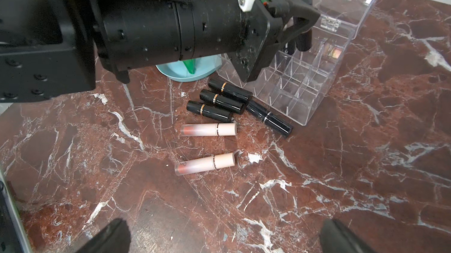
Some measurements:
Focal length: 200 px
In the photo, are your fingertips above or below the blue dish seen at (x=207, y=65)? Below
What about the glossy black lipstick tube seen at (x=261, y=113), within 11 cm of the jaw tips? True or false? False
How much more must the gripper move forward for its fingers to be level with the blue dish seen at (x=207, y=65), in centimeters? 32.3
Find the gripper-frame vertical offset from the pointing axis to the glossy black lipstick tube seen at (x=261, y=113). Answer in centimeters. 5.3 down
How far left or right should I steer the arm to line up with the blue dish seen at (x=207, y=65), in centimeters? 3.5 left
